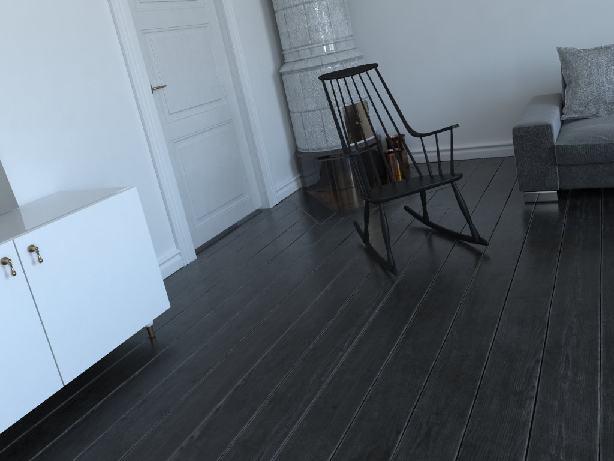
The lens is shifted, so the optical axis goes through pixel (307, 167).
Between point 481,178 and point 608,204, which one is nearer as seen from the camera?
point 608,204

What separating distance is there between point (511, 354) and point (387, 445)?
58 cm

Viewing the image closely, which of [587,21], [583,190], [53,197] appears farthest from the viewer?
[53,197]

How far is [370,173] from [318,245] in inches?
50.6

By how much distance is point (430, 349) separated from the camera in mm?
1987

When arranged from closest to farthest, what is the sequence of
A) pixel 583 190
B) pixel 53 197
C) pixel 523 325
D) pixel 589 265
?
pixel 523 325
pixel 589 265
pixel 583 190
pixel 53 197

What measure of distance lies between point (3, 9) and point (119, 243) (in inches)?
49.6

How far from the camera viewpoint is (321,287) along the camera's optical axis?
8.80 feet

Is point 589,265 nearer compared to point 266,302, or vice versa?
point 589,265

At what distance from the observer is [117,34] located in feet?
10.1

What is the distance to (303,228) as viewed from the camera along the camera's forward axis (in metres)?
3.61

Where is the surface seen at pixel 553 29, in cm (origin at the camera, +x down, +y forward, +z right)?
(-101, 388, 181)

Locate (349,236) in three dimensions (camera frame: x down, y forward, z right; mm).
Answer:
(428, 3294, 264)

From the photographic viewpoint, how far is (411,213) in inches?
130

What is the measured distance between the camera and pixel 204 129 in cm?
375

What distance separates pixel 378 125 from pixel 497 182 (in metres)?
1.34

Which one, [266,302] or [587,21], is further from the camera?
[587,21]

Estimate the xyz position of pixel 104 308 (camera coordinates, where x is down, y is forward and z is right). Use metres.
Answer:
(0.59, 2.21, -0.85)

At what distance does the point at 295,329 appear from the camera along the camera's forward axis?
2.33 metres

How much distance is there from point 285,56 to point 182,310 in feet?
7.76

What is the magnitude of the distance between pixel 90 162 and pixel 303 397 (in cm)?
174

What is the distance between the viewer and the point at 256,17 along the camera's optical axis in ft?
14.1

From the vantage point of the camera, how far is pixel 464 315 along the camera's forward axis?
216 cm
